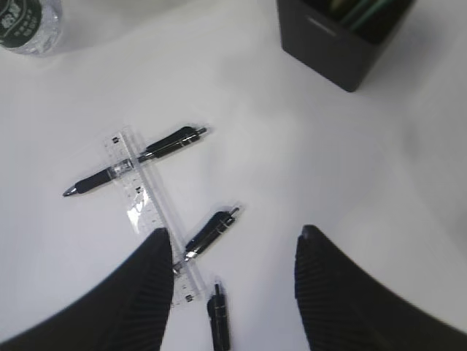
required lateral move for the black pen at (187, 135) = Left
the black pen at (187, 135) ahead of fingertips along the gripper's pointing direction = 196 mm
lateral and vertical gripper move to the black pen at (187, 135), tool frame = 35 mm left, then 36 mm down
